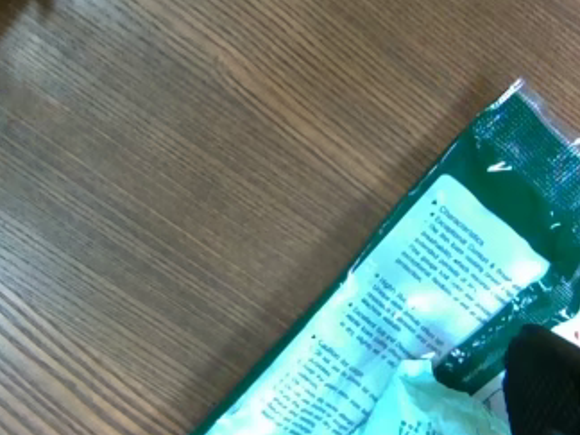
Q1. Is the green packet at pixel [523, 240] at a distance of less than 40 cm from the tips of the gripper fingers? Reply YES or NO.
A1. YES

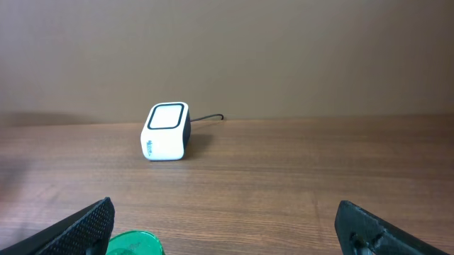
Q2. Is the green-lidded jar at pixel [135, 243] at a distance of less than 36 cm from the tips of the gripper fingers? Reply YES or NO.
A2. YES

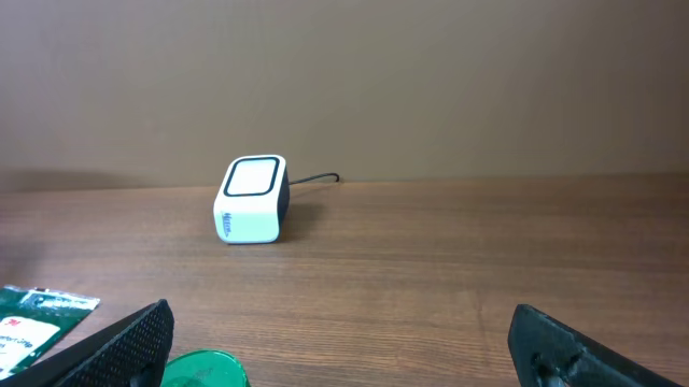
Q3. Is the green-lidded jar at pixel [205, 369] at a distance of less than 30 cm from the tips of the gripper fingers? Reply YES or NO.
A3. YES

